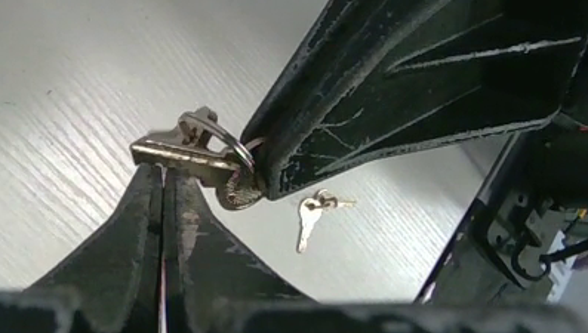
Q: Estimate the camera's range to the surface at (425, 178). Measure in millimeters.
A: Roughly 492 mm.
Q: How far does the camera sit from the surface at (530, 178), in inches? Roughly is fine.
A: Roughly 22 in.
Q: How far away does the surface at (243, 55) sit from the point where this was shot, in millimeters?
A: Roughly 389 mm.
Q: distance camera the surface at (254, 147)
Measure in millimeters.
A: Roughly 140 mm.
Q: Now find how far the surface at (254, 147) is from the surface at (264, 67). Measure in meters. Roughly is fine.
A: Roughly 0.26 m.
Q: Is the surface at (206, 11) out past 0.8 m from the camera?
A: No.
